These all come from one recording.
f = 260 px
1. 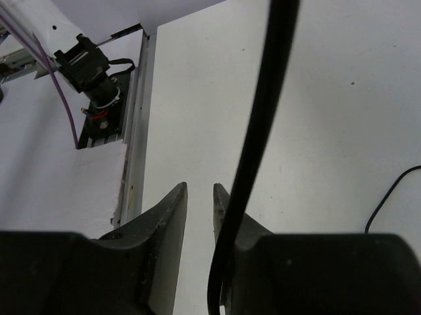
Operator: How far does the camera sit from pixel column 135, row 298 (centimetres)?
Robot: approximately 6.5 cm
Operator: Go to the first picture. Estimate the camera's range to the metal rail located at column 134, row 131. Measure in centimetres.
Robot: approximately 50.9 cm
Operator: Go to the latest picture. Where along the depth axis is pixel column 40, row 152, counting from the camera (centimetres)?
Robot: approximately 55.3 cm
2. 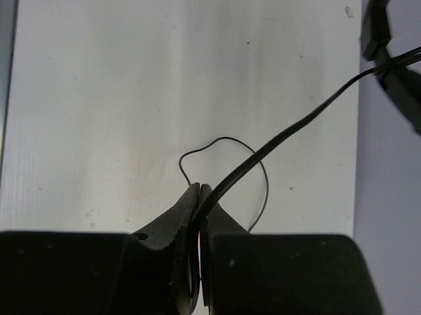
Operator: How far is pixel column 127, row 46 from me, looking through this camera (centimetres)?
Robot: approximately 38.1 cm
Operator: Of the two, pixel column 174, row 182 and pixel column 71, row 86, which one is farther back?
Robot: pixel column 174, row 182
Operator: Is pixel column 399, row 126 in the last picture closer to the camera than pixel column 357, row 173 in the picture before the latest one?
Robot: no
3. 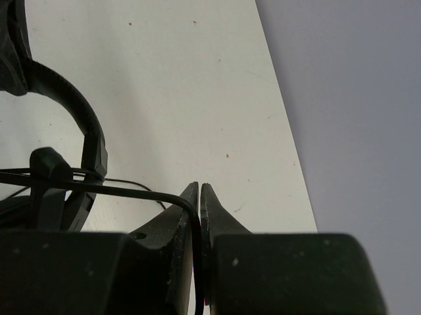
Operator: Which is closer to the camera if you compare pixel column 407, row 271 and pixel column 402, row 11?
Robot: pixel column 402, row 11
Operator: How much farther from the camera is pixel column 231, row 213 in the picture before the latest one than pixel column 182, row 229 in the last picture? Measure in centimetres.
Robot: 38.3 cm
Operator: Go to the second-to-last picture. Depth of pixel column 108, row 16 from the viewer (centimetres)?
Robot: approximately 36.9 cm
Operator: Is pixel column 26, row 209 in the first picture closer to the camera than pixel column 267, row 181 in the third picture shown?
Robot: yes
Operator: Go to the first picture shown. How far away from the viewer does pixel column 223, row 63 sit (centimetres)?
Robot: approximately 52.4 cm
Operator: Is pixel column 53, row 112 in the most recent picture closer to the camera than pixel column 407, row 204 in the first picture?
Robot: no
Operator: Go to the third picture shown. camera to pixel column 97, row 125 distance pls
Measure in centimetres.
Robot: approximately 18.2 cm
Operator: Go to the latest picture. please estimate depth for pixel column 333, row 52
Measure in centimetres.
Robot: approximately 53.2 cm
